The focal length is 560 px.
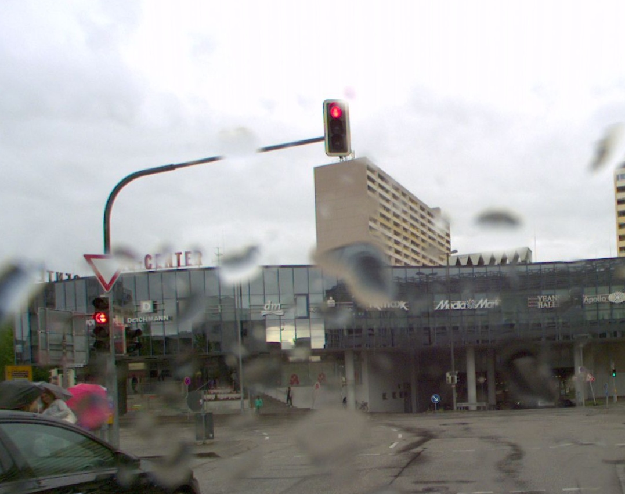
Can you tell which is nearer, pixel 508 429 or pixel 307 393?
pixel 508 429

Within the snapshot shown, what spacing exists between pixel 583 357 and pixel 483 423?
38.2m

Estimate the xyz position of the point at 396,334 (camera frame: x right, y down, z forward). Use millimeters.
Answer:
(7278, 7207, 48015)

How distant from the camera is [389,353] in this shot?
5677 centimetres

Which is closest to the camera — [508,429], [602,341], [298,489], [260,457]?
[298,489]

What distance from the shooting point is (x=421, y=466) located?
894cm

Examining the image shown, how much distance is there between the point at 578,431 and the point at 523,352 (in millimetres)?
44460

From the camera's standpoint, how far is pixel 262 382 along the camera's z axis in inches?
2038

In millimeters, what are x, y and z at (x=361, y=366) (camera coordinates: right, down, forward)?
(4577, 10711, 52067)

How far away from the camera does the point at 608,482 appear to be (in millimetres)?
6474

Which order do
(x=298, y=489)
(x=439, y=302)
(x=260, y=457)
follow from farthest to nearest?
(x=439, y=302) → (x=260, y=457) → (x=298, y=489)

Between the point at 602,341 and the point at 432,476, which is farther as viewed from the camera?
the point at 602,341

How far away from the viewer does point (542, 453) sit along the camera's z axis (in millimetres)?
9646

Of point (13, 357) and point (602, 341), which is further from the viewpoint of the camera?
point (13, 357)

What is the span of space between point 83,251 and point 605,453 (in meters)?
10.7

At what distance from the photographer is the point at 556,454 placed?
953cm

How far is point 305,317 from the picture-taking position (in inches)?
1879

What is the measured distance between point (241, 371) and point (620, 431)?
36.5 metres

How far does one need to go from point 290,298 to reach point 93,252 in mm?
36224

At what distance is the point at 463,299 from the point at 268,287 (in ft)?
54.6

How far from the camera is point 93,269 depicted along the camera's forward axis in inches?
482

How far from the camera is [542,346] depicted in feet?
180

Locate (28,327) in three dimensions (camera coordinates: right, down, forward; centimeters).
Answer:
(-2703, 822, 6083)
